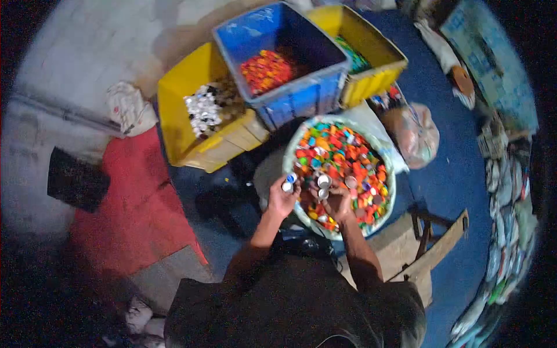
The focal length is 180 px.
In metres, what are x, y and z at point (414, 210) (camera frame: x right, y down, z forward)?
(1.277, 0.319, 1.204)

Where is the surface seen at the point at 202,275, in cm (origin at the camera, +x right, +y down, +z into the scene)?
(-66.7, 94.7, 139.5)

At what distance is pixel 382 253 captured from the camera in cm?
112.5

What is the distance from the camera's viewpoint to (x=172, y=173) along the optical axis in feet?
5.109

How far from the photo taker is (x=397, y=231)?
1.191m

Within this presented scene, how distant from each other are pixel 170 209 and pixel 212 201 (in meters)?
0.525

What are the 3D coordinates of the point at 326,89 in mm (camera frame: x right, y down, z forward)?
(214, -343, 629)

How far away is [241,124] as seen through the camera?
679 millimetres

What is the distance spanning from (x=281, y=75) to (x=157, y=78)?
115.9 centimetres

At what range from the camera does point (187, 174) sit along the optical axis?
1.508 metres

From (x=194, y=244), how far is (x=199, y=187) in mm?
559

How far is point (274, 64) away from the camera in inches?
36.07

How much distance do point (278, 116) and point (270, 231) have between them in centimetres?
46.0

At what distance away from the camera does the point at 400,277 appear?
66.6 centimetres

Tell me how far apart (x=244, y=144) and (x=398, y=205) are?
53.94 inches

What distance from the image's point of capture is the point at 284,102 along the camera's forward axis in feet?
2.043

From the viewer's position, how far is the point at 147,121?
1389 millimetres
